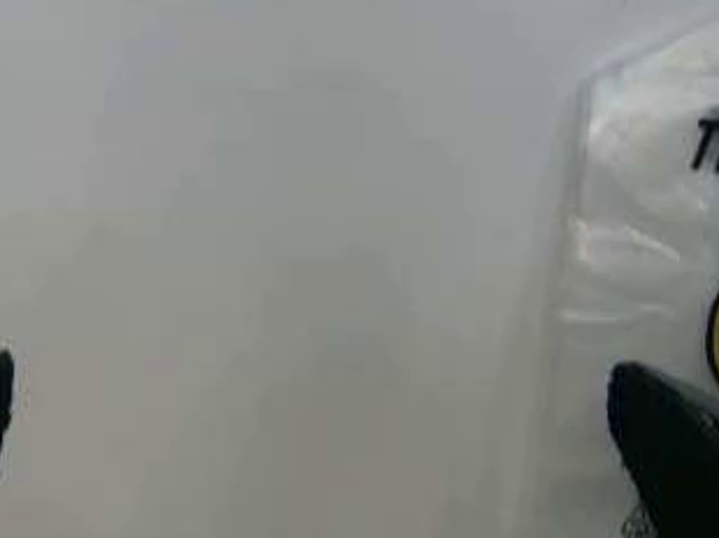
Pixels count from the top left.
Guess how far point (372, 209) is from the lens.

Maybe 50.6 centimetres.

how far away is point (189, 281) from the camera in this shot

About 49.5 centimetres.

Point (189, 281) from point (369, 207), distance?

My estimate is 12.5 centimetres.

